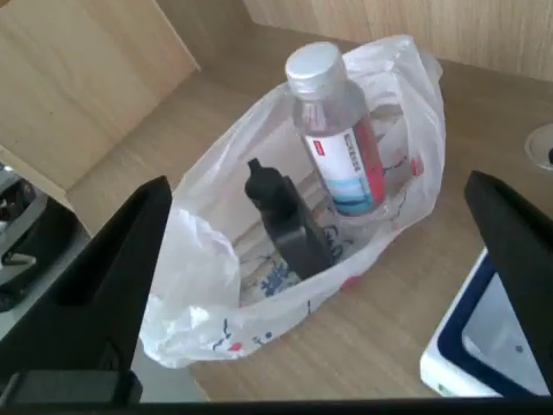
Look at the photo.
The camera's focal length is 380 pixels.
How big is the depth gap between point (36, 90) and point (529, 25)? Point (36, 90) sits 18.5 cm further back.
Tell me the distance between the camera and point (204, 55). 68.0 cm.
Depth estimate for point (13, 82), please. Looks like 54.4 cm.
How long would a straight line from point (8, 221) to point (13, 82) be? I'd say 134.4 cm.
Point (230, 375) or point (8, 221): which one is nearer the camera? Point (230, 375) is nearer the lens.
Between point (204, 55) and point (36, 90), how far is it? 27.4 cm
Guess how far point (361, 156) is from the lens. Maybe 31.5 cm.
